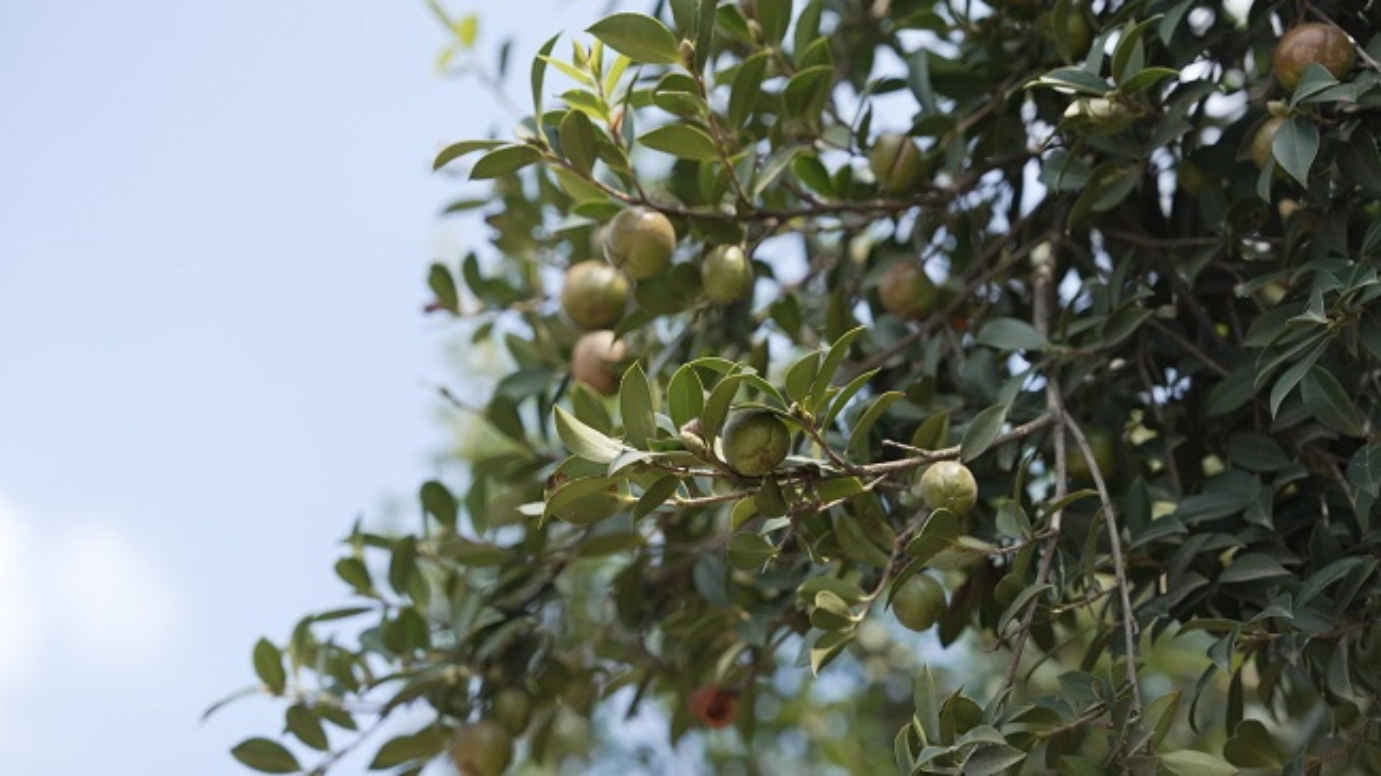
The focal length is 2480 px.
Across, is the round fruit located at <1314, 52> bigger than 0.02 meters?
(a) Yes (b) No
a
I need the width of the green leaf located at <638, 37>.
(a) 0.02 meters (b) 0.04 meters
a
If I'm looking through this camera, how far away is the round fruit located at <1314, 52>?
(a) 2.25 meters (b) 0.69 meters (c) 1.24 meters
c
